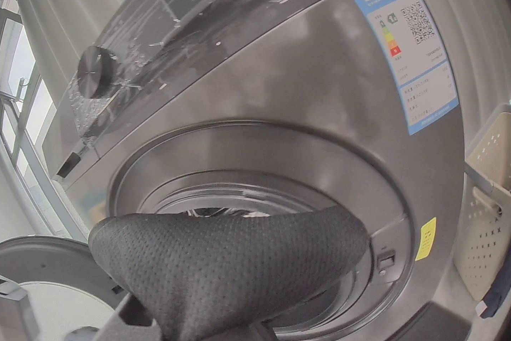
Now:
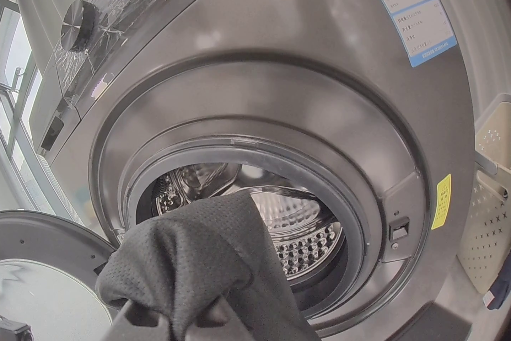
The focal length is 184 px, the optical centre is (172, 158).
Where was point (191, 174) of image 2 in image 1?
hidden
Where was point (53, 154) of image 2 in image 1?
[69, 181]
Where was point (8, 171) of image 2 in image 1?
[12, 178]
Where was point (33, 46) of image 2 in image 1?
[37, 57]
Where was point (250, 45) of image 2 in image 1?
[263, 114]
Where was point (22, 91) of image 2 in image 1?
[26, 101]
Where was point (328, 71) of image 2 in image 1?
[330, 139]
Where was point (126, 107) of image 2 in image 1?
[144, 153]
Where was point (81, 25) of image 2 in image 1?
[99, 75]
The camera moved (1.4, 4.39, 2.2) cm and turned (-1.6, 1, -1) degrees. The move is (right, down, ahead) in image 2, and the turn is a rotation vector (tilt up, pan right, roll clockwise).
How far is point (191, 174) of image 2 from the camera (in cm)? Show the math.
Same point in image 1: hidden, so can't triangulate
Estimated depth ~ 57.3 cm
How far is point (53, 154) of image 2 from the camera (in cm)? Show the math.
Same point in image 1: (69, 181)
Lens distortion: too large to triangulate
Estimated depth ~ 32.5 cm
